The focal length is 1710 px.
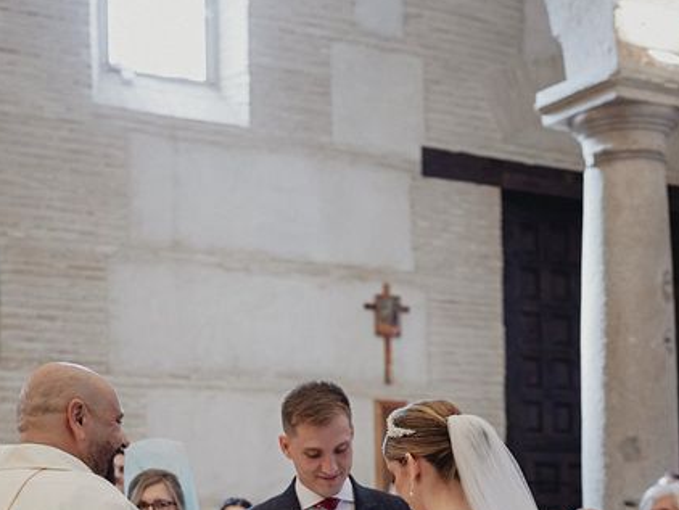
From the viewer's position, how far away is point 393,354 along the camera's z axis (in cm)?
1252

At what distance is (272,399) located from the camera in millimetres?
11951

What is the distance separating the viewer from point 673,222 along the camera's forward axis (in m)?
14.8

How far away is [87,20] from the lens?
1153 centimetres

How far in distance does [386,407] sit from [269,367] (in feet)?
3.38

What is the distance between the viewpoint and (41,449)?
3628mm

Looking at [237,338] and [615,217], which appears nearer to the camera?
[615,217]

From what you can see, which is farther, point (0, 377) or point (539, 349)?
point (539, 349)

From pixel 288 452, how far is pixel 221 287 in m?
7.24

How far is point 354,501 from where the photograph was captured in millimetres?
4627

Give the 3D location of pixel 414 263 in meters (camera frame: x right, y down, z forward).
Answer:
(0.56, 0.06, 12.76)

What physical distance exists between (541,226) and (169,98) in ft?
11.5

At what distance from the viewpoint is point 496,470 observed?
12.0 feet

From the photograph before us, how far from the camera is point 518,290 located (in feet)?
44.8

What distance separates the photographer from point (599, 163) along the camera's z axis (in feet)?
33.0

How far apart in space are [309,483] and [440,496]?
953mm

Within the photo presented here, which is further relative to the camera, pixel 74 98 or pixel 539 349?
pixel 539 349

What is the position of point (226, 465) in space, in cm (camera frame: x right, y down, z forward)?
(-77, 144, 1172)

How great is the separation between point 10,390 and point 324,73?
338 centimetres

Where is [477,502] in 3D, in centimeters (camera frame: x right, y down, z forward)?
(29, 52, 362)

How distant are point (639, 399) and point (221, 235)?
3.49 meters
